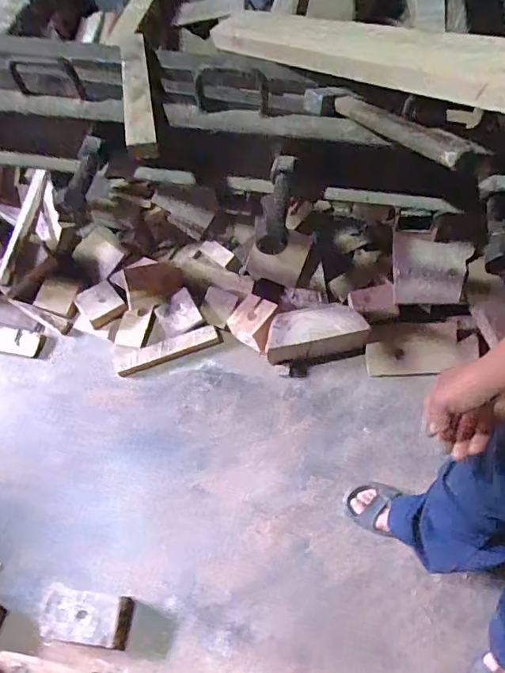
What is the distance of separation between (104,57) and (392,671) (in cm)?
138.8

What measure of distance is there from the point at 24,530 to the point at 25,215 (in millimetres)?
880

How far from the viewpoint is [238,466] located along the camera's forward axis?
1.275m

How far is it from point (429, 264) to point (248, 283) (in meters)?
0.524

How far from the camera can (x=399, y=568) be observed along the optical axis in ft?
3.748

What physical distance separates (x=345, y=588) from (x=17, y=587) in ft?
2.572

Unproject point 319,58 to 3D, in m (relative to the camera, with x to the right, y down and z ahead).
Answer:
(0.103, -0.427, 0.739)

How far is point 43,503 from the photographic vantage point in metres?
1.243

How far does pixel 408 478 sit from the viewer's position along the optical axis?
1248 millimetres

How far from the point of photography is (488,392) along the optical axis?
51.1cm

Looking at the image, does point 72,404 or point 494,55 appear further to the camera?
point 72,404

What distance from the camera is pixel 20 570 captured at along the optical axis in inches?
46.34

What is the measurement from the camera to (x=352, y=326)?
129.9 centimetres

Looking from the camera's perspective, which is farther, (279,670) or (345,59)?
(279,670)

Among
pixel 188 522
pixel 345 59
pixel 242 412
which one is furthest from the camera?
pixel 242 412

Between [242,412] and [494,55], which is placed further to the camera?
[242,412]

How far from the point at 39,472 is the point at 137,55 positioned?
102.6 cm

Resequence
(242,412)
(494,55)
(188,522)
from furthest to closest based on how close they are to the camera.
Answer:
(242,412), (188,522), (494,55)

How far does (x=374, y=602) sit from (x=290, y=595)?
195mm

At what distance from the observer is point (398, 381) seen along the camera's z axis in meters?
1.357

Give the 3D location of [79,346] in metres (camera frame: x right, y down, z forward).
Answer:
(-0.517, 0.030, 1.440)

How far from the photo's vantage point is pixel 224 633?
43.29 inches

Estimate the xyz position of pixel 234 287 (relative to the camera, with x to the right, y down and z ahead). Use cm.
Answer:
(-5.4, -15.0, 146.3)
